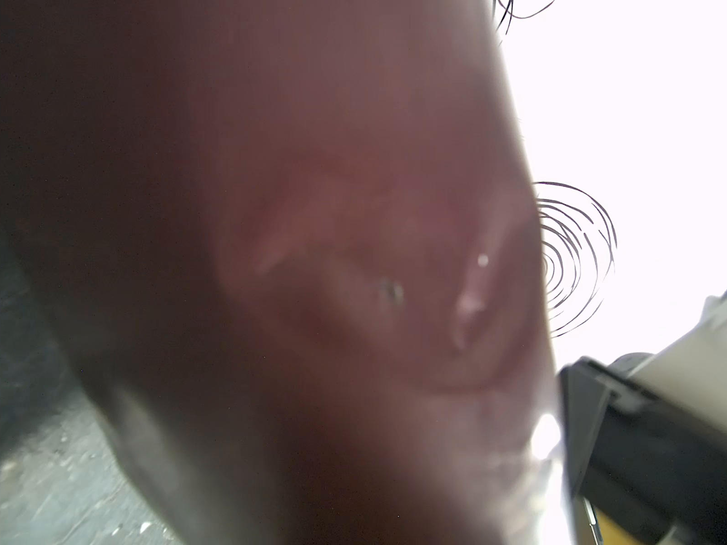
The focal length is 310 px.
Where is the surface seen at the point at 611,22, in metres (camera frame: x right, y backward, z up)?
(0.393, -0.489, 0.372)

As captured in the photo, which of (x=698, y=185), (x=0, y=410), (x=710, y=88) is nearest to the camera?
(x=0, y=410)

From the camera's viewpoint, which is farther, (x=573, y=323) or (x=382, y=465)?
(x=573, y=323)

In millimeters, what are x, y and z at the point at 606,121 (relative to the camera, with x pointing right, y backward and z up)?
(417, -528, 242)

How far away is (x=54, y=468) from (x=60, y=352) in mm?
29

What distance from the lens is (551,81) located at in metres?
0.530

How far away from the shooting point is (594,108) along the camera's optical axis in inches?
20.71

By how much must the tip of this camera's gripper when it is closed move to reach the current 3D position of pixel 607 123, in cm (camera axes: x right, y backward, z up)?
(41.9, -43.4, 29.1)

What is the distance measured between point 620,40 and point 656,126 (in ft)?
0.478

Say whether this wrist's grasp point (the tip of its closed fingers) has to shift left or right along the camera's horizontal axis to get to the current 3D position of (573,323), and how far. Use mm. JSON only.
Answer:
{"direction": "right", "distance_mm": 441}

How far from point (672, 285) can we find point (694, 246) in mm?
74

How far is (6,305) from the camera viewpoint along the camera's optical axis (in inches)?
2.75

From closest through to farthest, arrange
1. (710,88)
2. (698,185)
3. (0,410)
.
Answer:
(0,410) → (710,88) → (698,185)

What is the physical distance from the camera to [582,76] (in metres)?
0.518

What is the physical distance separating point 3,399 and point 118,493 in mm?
46

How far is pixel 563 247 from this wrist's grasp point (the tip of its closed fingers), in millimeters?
649

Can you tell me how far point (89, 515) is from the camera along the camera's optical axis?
88 millimetres

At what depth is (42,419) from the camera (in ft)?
0.251

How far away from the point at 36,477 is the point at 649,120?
0.767 metres

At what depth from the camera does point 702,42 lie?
47.3cm

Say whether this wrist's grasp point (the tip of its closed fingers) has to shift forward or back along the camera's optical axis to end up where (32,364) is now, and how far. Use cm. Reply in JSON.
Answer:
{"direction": "back", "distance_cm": 2.0}

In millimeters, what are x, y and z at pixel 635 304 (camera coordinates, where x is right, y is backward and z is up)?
(535, -602, -60)

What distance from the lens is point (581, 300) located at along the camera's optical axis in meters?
0.623

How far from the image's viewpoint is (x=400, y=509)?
0.252 feet

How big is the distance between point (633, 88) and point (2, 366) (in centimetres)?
75.0

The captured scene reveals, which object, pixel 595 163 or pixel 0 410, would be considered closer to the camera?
pixel 0 410

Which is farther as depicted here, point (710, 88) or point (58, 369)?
point (710, 88)
